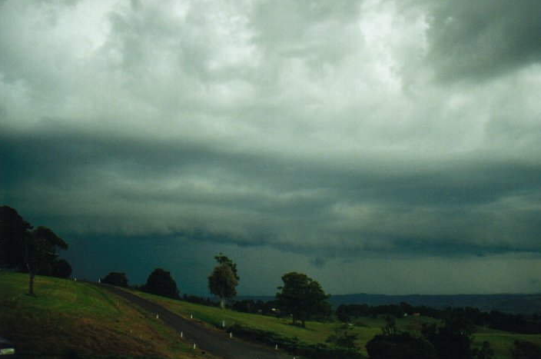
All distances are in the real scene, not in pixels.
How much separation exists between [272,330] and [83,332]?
47727 mm

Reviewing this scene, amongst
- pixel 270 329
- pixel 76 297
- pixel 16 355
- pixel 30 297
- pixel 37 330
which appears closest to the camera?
pixel 16 355

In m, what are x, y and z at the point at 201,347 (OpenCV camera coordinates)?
(-8.00, 19.57, 49.63)

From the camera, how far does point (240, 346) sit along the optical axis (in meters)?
55.4

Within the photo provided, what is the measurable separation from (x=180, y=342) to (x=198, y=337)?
7527 mm

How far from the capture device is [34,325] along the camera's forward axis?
29675 millimetres

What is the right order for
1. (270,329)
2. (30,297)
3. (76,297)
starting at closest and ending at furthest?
(30,297) < (76,297) < (270,329)

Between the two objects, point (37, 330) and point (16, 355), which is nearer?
point (16, 355)

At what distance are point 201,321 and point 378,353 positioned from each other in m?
41.9

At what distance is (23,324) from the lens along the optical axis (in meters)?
29.0

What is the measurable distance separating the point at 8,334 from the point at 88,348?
523cm

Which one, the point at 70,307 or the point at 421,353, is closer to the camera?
the point at 421,353

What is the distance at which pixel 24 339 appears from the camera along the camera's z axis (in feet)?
86.5

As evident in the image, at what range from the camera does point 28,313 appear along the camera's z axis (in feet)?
105

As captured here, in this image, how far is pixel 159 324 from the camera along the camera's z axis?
5938 cm

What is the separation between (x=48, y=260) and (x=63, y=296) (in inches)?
269

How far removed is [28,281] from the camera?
207 feet

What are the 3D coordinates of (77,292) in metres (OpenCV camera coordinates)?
(-30.10, 17.64, 66.69)

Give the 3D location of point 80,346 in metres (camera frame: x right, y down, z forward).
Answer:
(-13.00, 11.39, 29.16)

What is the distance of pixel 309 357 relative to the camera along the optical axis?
173 feet

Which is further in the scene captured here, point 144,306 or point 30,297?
point 144,306

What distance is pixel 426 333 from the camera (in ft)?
170

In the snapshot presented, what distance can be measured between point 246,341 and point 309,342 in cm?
1250
